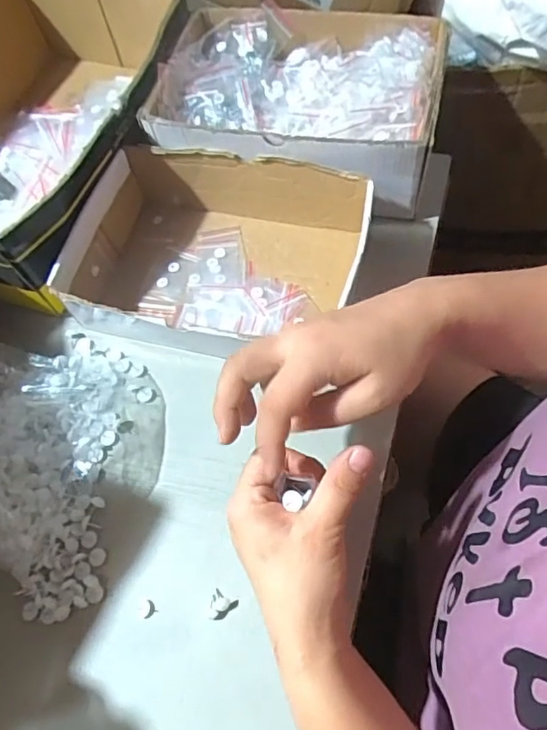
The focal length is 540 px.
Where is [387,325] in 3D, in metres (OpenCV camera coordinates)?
(0.063, -0.022, 0.302)

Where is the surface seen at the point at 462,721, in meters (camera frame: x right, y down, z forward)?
(0.087, 0.165, 0.252)

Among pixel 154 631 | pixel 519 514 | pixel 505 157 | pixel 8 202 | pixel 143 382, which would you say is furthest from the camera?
pixel 505 157

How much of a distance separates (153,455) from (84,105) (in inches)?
16.55

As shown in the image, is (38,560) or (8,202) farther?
(8,202)

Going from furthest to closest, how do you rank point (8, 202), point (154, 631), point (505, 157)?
point (505, 157)
point (8, 202)
point (154, 631)

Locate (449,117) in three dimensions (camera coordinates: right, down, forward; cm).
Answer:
(18.5, -26.0, 57.2)

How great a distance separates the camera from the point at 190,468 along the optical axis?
1.408 feet

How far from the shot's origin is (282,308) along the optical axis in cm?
47.7

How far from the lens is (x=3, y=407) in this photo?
441mm

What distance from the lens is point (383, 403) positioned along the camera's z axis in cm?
30.0

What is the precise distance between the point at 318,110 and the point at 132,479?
36.3cm

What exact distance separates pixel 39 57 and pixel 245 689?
691mm

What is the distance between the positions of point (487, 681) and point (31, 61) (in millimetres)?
742

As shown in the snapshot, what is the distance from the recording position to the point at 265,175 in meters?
0.491

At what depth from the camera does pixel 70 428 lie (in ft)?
1.459

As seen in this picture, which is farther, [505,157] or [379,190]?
[505,157]

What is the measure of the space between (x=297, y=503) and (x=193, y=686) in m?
0.153

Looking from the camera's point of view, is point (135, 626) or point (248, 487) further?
point (135, 626)

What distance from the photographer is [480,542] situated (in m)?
0.315

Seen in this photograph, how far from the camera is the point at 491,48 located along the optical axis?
525mm

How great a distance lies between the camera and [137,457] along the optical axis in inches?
17.17

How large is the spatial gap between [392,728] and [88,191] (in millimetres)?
446
